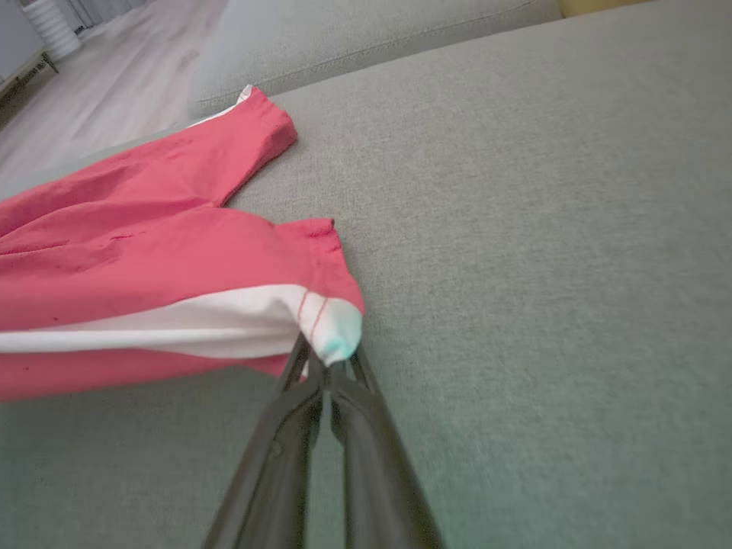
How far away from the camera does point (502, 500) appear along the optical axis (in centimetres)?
14.5

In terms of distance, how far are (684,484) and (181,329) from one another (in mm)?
201

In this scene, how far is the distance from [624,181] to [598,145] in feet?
0.108

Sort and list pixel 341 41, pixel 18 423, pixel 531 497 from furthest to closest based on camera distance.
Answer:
pixel 341 41 > pixel 18 423 > pixel 531 497

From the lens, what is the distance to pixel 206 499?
16.3cm

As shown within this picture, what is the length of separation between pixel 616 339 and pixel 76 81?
2.975 m

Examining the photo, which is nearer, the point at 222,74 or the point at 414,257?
the point at 414,257

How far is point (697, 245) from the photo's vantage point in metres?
0.187

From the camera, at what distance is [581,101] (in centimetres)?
26.8

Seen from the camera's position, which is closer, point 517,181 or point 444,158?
point 517,181

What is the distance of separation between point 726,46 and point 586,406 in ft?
0.968

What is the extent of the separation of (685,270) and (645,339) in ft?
0.135

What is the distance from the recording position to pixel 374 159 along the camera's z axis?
0.271 meters

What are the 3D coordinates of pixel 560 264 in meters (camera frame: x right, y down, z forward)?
(0.094, -0.004, 0.195)

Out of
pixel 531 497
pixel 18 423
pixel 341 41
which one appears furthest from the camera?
pixel 341 41

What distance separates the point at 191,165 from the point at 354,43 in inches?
13.82

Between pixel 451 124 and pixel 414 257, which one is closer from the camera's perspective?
pixel 414 257

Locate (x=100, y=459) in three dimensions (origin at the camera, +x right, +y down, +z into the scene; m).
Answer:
(-0.145, 0.101, 0.182)

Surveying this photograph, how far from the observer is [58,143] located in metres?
1.593

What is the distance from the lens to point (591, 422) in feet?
0.506

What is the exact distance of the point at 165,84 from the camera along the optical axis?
169.0cm

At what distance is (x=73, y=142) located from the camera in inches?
60.64

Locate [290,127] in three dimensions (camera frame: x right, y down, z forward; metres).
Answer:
(-0.059, -0.115, 0.301)
